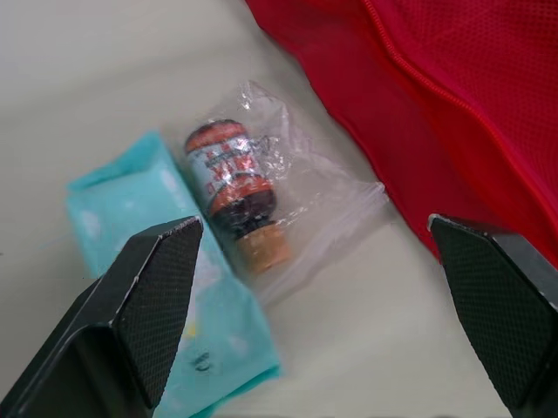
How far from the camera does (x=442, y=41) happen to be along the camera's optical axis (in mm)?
160

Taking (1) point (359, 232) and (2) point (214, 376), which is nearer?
(2) point (214, 376)

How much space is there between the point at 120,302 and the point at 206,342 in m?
0.064

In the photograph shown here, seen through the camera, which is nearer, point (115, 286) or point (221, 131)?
point (115, 286)

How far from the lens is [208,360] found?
113 mm

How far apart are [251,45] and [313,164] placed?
72 millimetres

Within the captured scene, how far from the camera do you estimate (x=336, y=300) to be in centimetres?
13.9

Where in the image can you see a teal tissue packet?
(220, 326)

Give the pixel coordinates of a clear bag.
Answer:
[236, 187]

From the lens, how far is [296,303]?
13.7cm

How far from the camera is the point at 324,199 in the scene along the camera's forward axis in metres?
0.148

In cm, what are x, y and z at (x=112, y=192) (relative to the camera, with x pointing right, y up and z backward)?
(-6.2, 0.6, -12.5)

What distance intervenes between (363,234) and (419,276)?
2.9 centimetres

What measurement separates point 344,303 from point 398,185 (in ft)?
0.186

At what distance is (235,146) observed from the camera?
140 mm

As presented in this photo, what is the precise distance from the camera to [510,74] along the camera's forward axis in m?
0.160

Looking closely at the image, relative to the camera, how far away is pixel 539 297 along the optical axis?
0.058 meters

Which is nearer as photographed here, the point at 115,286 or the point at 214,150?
the point at 115,286

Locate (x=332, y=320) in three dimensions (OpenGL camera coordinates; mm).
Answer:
(21, -45, -136)
